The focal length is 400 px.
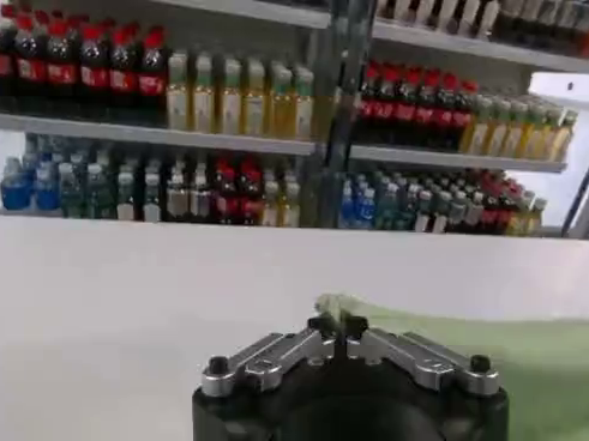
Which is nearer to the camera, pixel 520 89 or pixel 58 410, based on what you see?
pixel 58 410

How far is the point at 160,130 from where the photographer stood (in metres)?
1.12

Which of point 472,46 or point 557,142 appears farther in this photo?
point 557,142

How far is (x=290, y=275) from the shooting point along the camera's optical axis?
1.471 feet

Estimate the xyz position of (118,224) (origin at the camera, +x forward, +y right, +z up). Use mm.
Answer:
(491, -214, -5)

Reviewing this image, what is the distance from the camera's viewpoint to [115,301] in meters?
0.38

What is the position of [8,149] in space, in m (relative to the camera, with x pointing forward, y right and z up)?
(1.470, -1.028, 0.257)

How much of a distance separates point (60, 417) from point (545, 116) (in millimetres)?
1594

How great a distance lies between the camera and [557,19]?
1253 millimetres

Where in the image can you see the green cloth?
[553, 358]

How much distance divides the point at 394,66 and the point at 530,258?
885 mm

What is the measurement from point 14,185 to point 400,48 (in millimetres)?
1318

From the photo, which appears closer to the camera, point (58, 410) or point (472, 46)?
point (58, 410)

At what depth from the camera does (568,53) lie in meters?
1.33

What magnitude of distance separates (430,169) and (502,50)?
517 mm

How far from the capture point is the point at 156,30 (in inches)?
47.39

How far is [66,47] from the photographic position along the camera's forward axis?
3.372 ft

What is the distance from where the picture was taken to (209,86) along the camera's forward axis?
3.720 ft
